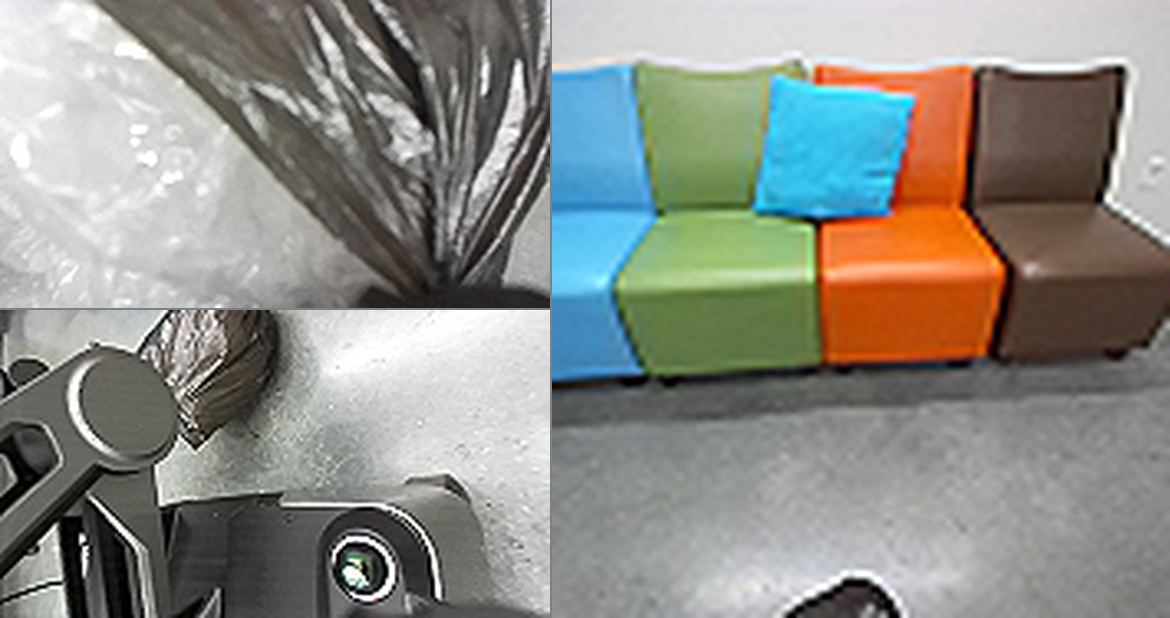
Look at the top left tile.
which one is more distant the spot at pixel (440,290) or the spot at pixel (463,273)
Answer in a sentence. Of the spot at pixel (440,290) and the spot at pixel (463,273), the one with the larger depth is the spot at pixel (463,273).
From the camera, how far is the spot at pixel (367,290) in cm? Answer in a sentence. The spot at pixel (367,290) appears at a camera distance of 12.0 cm.
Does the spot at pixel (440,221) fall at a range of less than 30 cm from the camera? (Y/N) Y
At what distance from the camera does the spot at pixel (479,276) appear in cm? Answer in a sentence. Seen from the camera, the spot at pixel (479,276) lies at a depth of 12.9 cm.
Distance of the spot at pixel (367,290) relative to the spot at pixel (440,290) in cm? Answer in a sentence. A straight line from the spot at pixel (440,290) to the spot at pixel (367,290) would be 2.7 cm long.
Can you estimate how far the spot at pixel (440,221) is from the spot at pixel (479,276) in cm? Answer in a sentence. The distance of the spot at pixel (479,276) from the spot at pixel (440,221) is about 3.0 cm.
